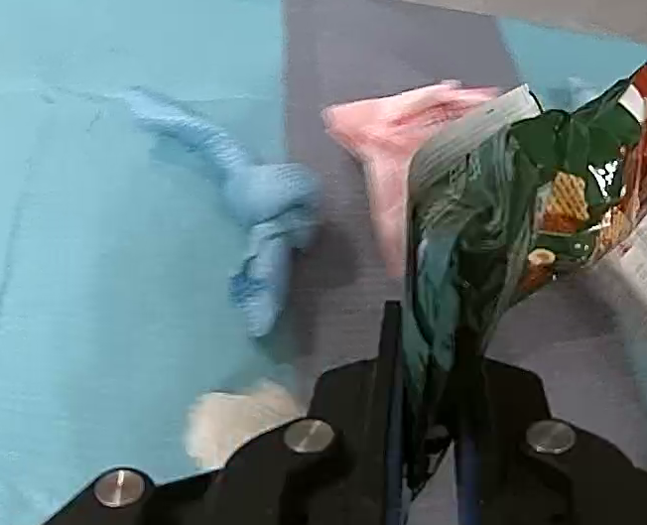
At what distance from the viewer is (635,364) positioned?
283 mm

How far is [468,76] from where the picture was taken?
0.391 meters

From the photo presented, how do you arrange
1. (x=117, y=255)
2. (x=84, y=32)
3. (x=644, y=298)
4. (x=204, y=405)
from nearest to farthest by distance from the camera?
(x=644, y=298) < (x=204, y=405) < (x=117, y=255) < (x=84, y=32)

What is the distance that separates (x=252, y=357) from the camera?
0.258 meters

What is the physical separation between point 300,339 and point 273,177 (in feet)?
0.243

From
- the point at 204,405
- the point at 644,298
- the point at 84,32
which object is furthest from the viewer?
the point at 84,32

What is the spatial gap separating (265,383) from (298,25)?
0.817ft

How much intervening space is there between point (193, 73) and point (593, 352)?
271 mm

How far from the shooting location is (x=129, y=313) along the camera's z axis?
257mm

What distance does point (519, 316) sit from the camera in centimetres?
29.1

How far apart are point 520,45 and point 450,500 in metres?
0.342

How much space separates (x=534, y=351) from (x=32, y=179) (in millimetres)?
261

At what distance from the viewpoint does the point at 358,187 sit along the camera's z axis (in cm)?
32.0

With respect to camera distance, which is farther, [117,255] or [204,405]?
[117,255]

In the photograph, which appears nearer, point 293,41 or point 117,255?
point 117,255

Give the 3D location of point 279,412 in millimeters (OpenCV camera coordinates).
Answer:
(-19, 61, 245)

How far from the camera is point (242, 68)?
0.355 m

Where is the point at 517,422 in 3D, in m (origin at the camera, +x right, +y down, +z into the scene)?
(0.027, 0.024, 0.083)

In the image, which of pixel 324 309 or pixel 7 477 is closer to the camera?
pixel 7 477

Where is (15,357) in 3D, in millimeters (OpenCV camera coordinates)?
(-130, 43, 233)

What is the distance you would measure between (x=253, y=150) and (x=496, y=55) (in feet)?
0.683

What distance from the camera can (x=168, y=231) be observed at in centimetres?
28.4

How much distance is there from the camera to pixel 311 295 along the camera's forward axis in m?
0.279
